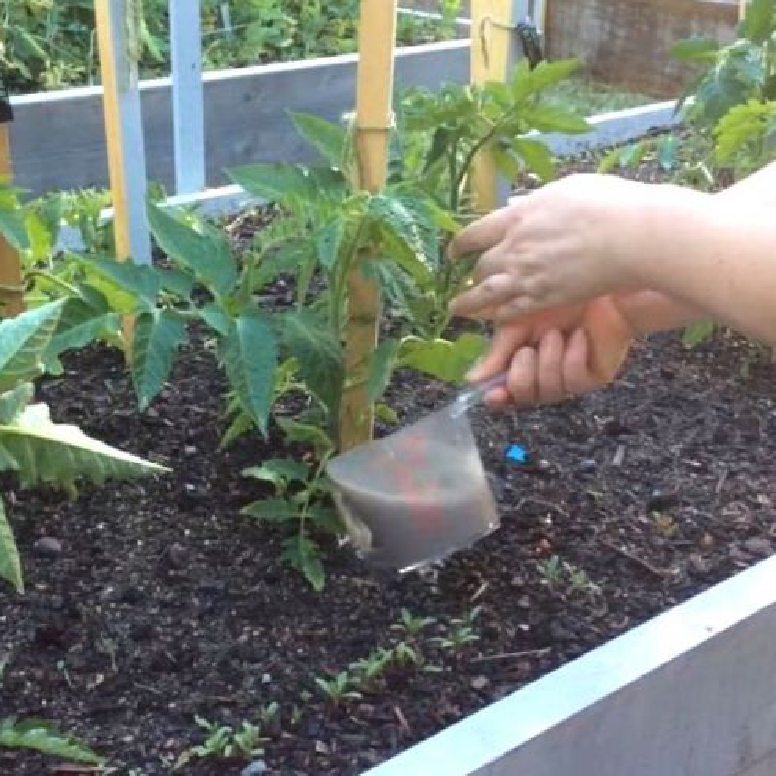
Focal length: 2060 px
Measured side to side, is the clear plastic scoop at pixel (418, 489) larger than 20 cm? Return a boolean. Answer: false
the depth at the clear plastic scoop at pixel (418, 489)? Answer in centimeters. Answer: 137.8
